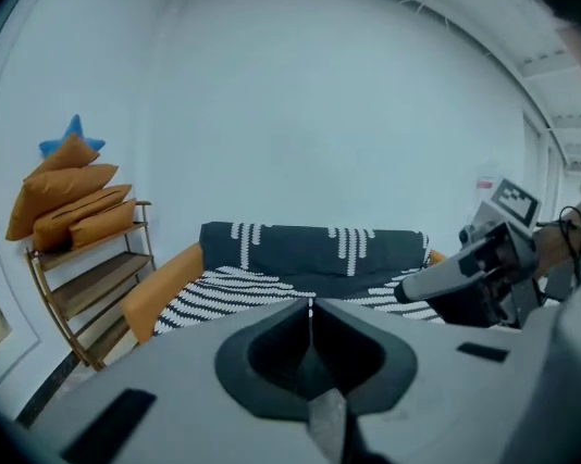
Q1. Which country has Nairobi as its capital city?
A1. Nairobi is the capital of Kenya.

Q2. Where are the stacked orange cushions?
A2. They are on the top of the wooden shelf rack at the left.

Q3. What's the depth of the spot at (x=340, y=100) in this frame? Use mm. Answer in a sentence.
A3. The camera is separated from the spot at (x=340, y=100) by 792 mm.

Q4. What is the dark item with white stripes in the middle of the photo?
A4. A throw blanket over a sofa

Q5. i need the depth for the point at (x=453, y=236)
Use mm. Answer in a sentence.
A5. The point at (x=453, y=236) sits 1042 mm from the camera.

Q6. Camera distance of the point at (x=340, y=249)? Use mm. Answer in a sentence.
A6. The distance from the camera to the point at (x=340, y=249) is 971 mm.

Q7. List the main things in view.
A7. Sofa, patterned blanket, cushions, star pillow, wooden shelf, robot gripper, white wall

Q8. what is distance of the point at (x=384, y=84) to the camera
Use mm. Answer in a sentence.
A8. Along the camera's viewing axis, the point at (x=384, y=84) is 732 mm out.

